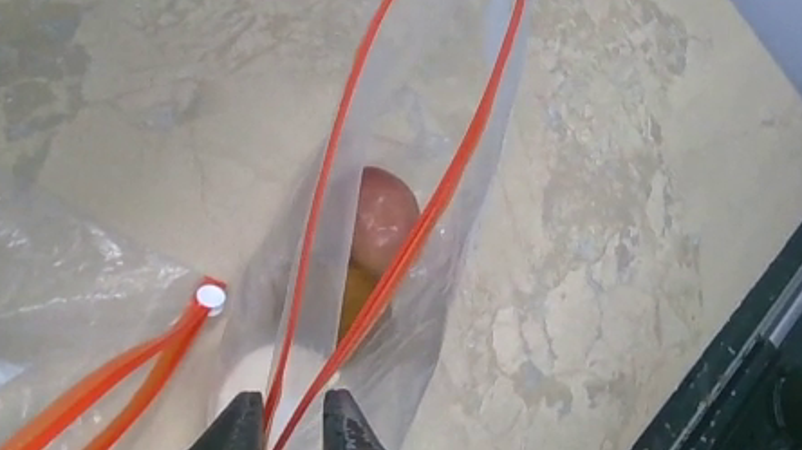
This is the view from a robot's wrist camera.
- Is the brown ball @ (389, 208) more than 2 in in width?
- No.
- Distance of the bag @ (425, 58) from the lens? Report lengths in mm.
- 483 mm, roughly.
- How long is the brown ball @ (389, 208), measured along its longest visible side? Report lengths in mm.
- I'd guess 58 mm.
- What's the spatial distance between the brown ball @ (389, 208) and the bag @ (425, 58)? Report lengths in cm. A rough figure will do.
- That's roughly 15 cm.
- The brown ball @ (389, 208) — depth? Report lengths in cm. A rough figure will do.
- 40 cm from the camera.
